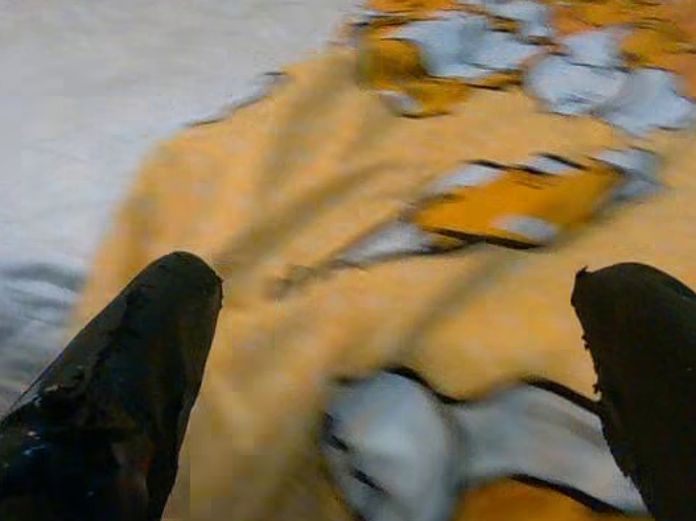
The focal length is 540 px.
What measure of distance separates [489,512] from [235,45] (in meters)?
0.601

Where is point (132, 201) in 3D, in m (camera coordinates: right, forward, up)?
(-0.140, 0.352, 0.039)

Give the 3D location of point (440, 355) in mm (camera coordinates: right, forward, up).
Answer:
(50, 292, -51)

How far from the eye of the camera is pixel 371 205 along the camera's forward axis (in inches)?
15.20

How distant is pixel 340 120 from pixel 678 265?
0.831ft

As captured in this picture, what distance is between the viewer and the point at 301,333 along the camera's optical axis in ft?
0.985

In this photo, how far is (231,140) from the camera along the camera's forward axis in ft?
1.206

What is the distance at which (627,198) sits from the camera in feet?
1.213

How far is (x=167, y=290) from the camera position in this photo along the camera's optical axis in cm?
8.4

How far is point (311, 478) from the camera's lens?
0.317 meters

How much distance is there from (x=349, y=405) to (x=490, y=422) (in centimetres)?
7.5

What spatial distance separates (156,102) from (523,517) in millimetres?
497

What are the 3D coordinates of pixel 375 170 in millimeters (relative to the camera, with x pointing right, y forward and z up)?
(20, 404, 67)

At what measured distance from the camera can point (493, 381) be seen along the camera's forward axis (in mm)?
285

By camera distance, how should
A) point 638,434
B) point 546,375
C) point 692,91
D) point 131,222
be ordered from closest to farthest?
point 638,434 < point 546,375 < point 131,222 < point 692,91

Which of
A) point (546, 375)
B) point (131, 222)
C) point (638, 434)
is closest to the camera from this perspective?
point (638, 434)

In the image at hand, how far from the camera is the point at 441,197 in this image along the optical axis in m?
0.379

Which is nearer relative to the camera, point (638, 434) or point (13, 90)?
point (638, 434)

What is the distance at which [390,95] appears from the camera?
1.546 ft

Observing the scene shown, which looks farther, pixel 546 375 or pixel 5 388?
pixel 5 388

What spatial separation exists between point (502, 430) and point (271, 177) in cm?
21.0

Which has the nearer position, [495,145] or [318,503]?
[318,503]

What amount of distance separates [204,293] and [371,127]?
36.1cm
